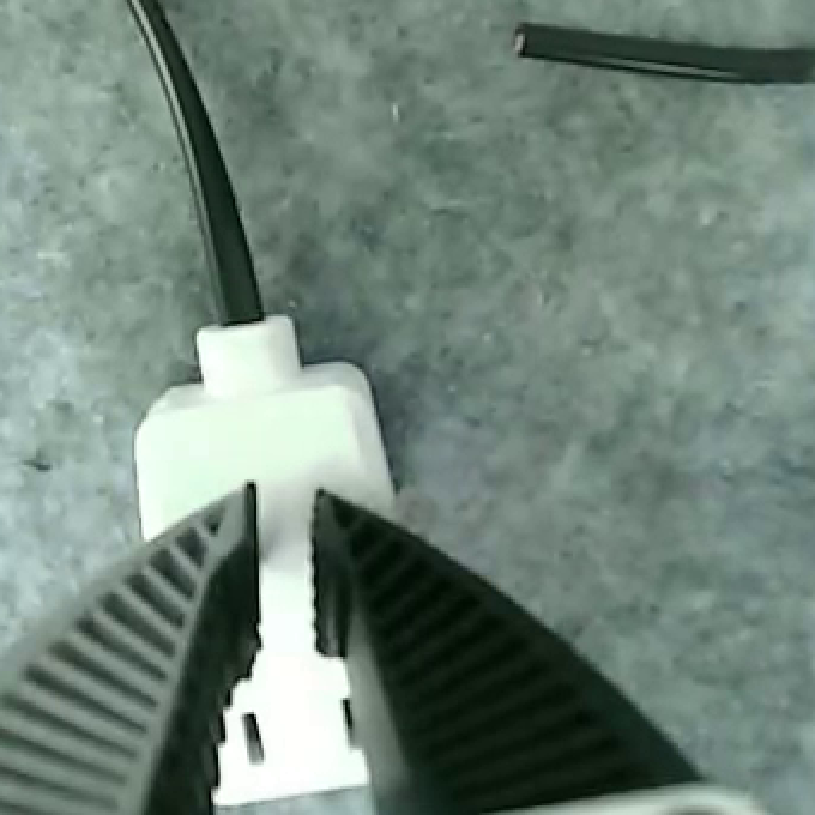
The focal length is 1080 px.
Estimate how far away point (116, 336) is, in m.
0.125
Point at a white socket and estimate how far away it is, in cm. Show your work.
Position in the image: (264, 439)
Edges: (239, 327), (311, 791)
Span in pixels = √((311 − 239)² + (791 − 327)²) = 470 px
Real span ≈ 5.5 cm
Depth = focal length × real span ÷ span in pixels = 1080 × 5.5 ÷ 470 = 12.6 cm
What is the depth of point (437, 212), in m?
0.121
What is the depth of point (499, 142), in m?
0.119
